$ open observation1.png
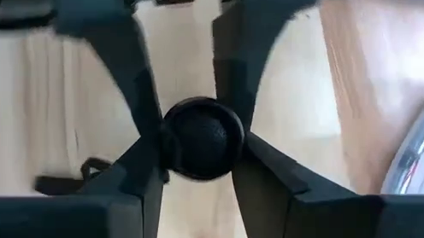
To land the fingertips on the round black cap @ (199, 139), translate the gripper zero centimetres left, one centimetre up and two centimetres back.
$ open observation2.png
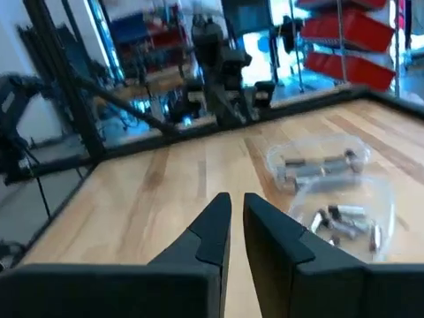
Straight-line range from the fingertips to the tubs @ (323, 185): thirty-four centimetres.
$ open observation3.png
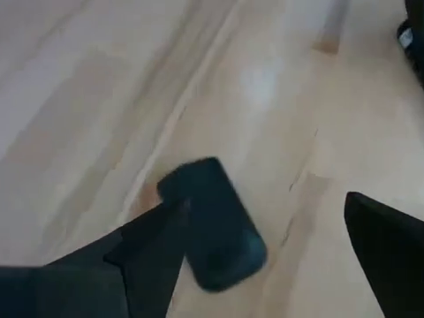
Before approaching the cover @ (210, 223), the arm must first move three centimetres left and four centimetres down.
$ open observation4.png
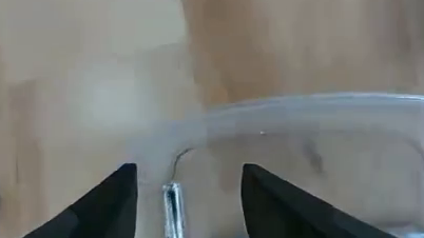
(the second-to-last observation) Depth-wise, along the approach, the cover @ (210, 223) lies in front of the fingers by four centimetres.
